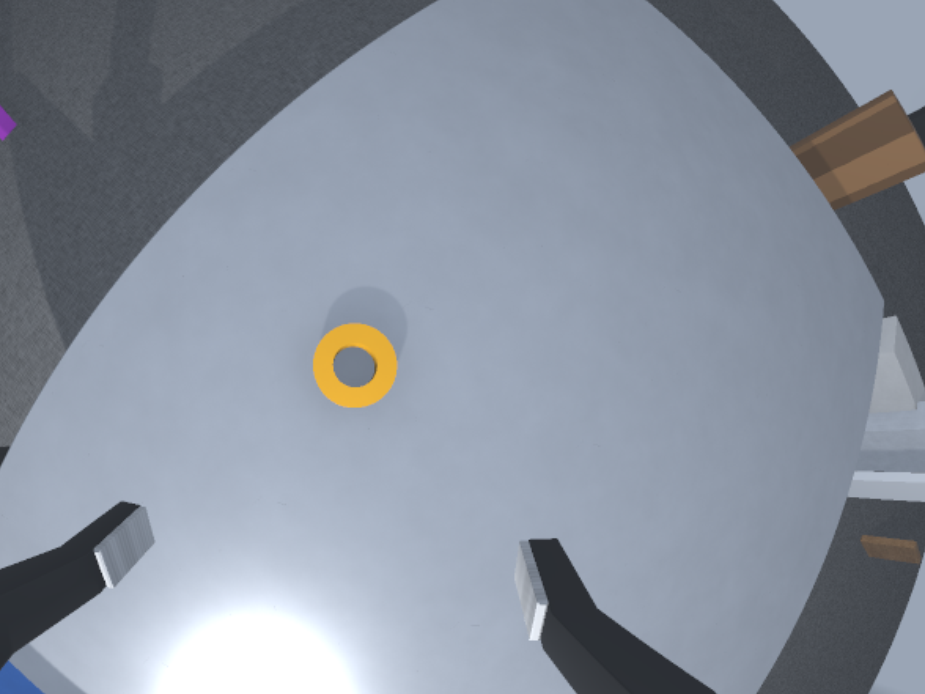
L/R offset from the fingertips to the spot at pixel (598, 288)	right: 18 centimeters
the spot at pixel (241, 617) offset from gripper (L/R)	left: 13 centimeters
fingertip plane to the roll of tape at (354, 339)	23 centimeters
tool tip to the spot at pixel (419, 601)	28 centimeters
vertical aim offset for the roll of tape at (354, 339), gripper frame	up: 1 centimeter
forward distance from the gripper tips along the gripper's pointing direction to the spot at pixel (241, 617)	16 centimeters
